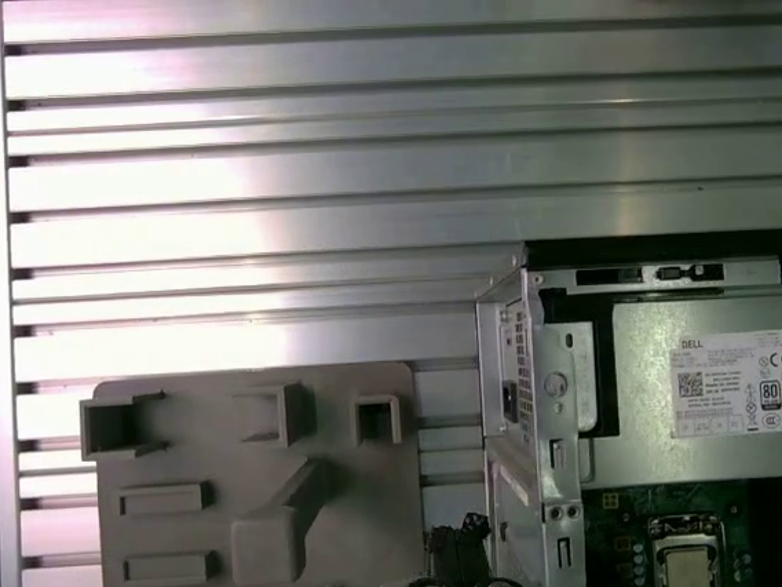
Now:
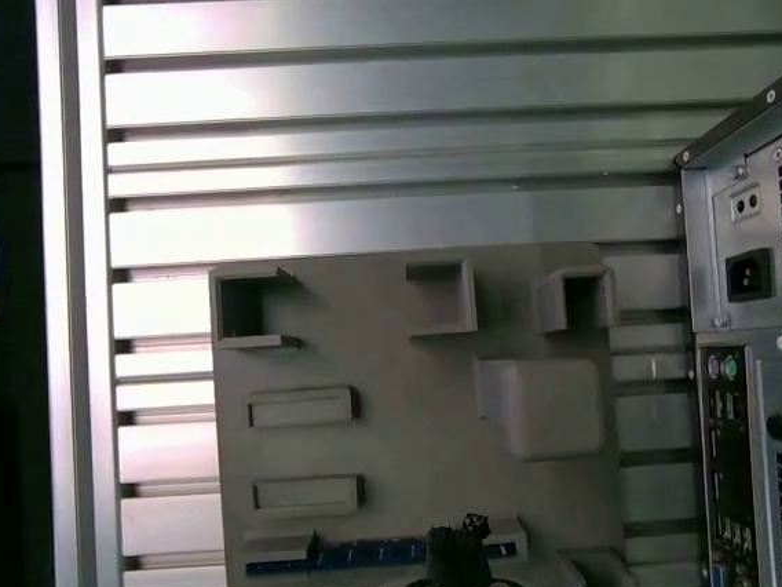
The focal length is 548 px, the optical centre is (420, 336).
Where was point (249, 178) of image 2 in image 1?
[128, 309]
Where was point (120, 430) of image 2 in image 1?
[22, 514]
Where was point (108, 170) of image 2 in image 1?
[13, 302]
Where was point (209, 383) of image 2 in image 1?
[96, 477]
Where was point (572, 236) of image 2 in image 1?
[388, 356]
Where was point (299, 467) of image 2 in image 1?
[164, 545]
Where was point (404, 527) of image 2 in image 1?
out of view
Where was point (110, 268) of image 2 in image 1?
[15, 383]
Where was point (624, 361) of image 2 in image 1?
[432, 457]
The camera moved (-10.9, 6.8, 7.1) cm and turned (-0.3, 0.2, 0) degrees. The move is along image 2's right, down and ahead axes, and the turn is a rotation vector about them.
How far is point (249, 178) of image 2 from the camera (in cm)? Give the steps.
Same point in image 1: (128, 309)
Lens distortion: small
Corrected for the turn = (128, 309) rotated by (0.3, -0.2, 0) degrees = (125, 306)
Disparity in y = 306 - 178 = 128 px
Pixels from centre = 306 - 336 = -30 px
Depth = (focal length × move down - pixels from centre × move ahead) / disparity = (548 × 6.8 - (-30) × 7.1) / 128 = (3726.4 - (-213)) / 128 = 3939.4 / 128 = 30.8 cm
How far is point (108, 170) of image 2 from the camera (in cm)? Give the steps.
Same point in image 1: (13, 302)
Lens distortion: small
Corrected for the turn = (13, 302) rotated by (0.3, -0.2, 0) degrees = (10, 299)
Disparity in y = 299 - 170 = 129 px
Pixels from centre = 299 - 336 = -37 px
Depth = (focal length × move down - pixels from centre × move ahead) / disparity = (548 × 6.8 - (-37) × 7.1) / 129 = (3726.4 - (-262.7)) / 129 = 3989.1 / 129 = 30.9 cm
